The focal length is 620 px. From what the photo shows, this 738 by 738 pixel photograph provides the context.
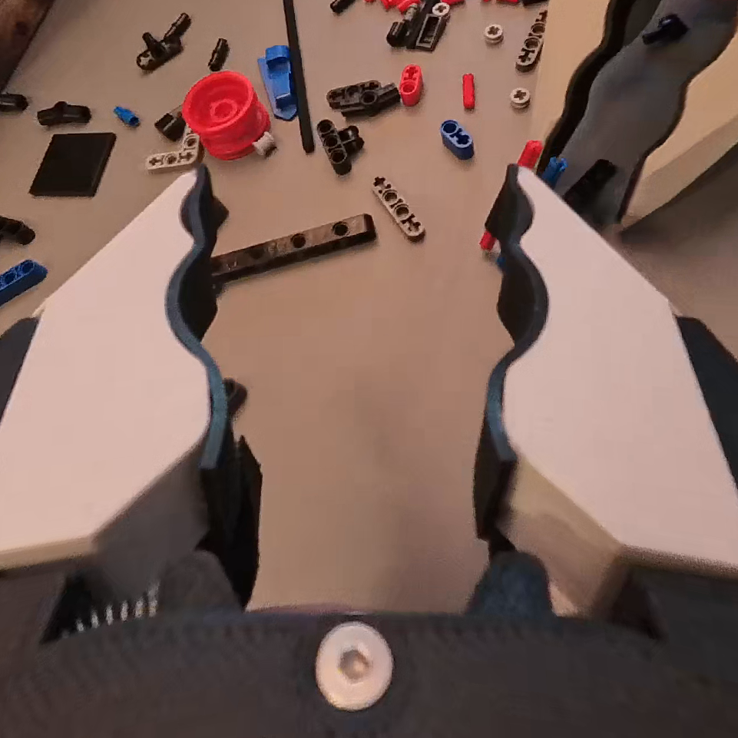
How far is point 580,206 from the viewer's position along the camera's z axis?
192 mm

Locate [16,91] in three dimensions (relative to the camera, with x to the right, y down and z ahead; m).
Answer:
(-0.178, -0.141, 0.282)

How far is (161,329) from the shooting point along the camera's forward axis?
88 millimetres

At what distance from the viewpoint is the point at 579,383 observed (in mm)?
82

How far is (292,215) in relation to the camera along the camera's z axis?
231 mm

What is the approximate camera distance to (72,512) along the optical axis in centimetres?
6.9

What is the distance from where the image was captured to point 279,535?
0.202 metres

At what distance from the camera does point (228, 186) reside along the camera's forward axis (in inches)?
9.48

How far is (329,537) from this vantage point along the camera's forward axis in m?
0.199

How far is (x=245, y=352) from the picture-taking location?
22.0 centimetres
